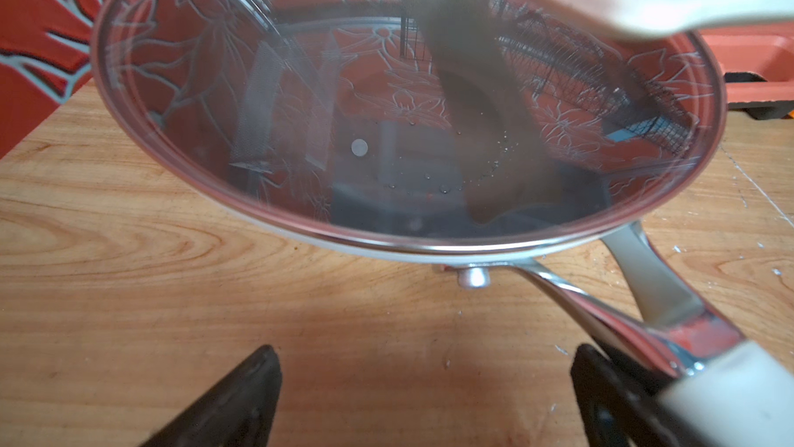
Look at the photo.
To line up with the white handle at <752, 411>, the gripper must shift right.
